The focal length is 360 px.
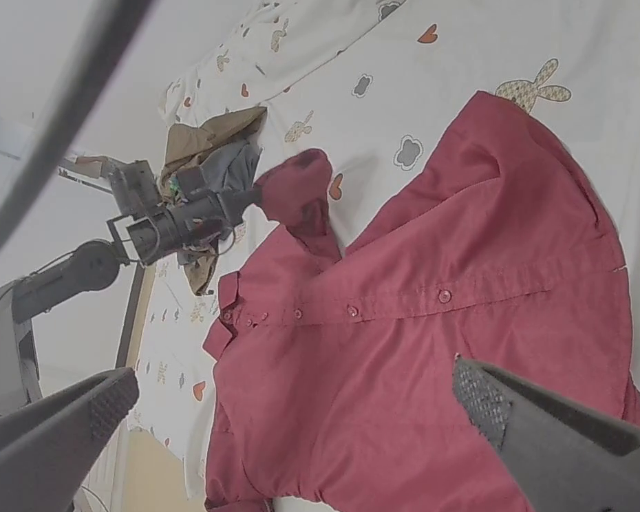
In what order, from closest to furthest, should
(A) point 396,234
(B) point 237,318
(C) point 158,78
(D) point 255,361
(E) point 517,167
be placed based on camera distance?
(E) point 517,167, (A) point 396,234, (D) point 255,361, (B) point 237,318, (C) point 158,78

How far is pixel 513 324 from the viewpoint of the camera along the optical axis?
11.14 inches

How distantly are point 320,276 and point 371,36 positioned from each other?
442 millimetres

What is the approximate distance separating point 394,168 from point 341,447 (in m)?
0.345

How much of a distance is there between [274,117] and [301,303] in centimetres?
50.5

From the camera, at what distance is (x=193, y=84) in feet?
4.031

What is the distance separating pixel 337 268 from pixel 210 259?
515 mm

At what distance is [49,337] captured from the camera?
251.7cm

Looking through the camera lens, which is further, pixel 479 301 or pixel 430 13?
pixel 430 13

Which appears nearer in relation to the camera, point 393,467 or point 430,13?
point 393,467

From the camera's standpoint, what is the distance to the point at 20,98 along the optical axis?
5.421ft

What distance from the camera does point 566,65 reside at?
27.9 centimetres

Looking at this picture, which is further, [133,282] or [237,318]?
[133,282]

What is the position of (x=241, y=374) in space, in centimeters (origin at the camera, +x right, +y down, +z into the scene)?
(-12.5, 19.5, 57.0)

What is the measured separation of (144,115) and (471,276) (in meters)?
1.938

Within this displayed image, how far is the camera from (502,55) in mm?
343

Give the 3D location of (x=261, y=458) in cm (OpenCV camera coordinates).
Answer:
(-7.7, 28.4, 46.8)

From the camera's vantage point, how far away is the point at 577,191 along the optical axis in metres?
0.258

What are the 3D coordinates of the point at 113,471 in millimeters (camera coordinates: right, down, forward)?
(-1529, 1708, 2306)

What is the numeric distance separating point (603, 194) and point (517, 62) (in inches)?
7.16

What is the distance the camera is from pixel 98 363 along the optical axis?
8.892ft

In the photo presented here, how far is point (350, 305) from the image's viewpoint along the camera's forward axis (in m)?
0.411

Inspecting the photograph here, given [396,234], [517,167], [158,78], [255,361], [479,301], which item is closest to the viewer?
[517,167]
